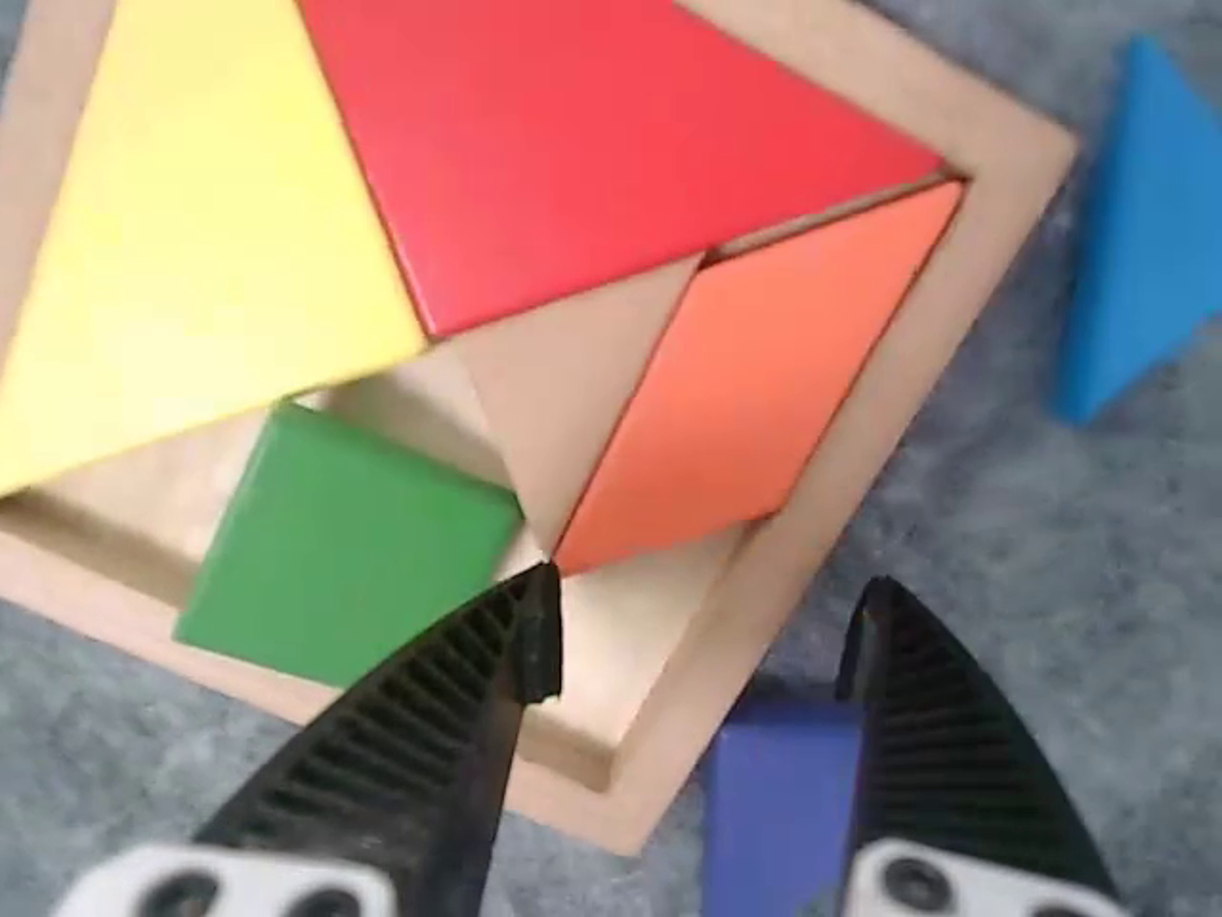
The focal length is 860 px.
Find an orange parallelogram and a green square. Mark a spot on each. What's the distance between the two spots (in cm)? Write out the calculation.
Orange parallelogram: pixel (764, 363), depth ≈ 11.6 cm
Green square: pixel (333, 556), depth ≈ 12.4 cm
Offset in the image plane ≈ 6.6 cm
Depth offset = 12.4 − 11.6 = 0.8 cm
Straight-line distance = √(offset in the image plane² + depth offset²) = √(6.6² + 0.8²) = 6.6 cm
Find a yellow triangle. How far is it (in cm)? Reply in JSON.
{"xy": [182, 268], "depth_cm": 11.3}
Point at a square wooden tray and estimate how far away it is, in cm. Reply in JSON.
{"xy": [993, 144], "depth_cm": 10.9}
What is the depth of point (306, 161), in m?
0.109
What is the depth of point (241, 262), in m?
0.113
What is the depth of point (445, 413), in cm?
12.4
